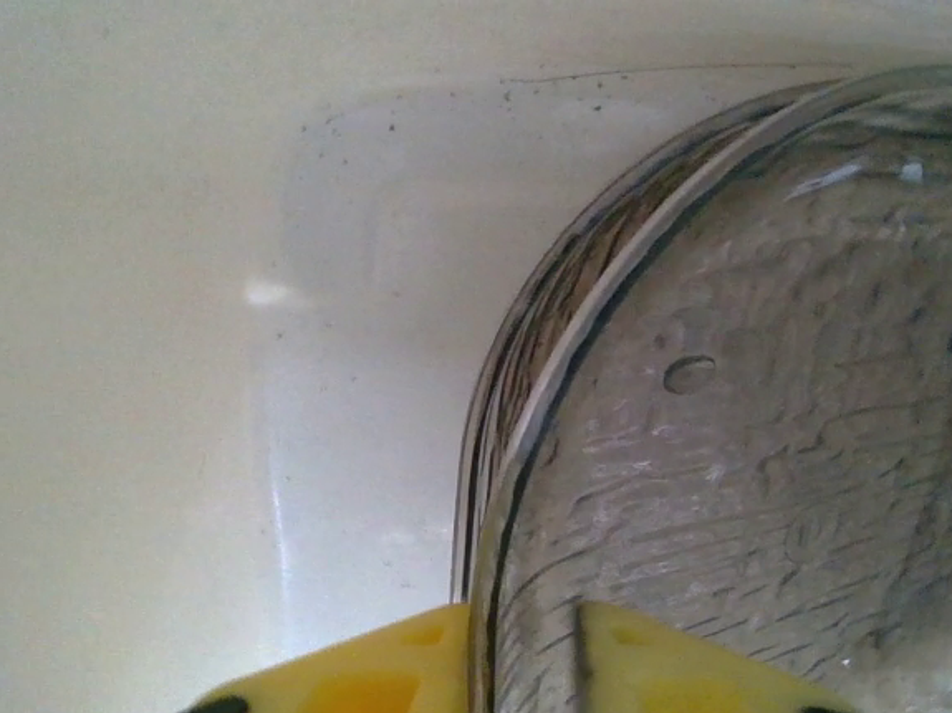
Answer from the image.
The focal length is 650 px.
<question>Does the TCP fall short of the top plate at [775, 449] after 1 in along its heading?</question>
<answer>yes</answer>
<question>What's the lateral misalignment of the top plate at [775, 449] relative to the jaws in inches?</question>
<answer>2.0 right</answer>
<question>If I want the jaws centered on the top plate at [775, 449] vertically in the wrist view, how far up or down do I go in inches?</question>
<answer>0.2 up</answer>
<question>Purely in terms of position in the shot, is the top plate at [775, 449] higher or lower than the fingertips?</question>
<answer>higher</answer>
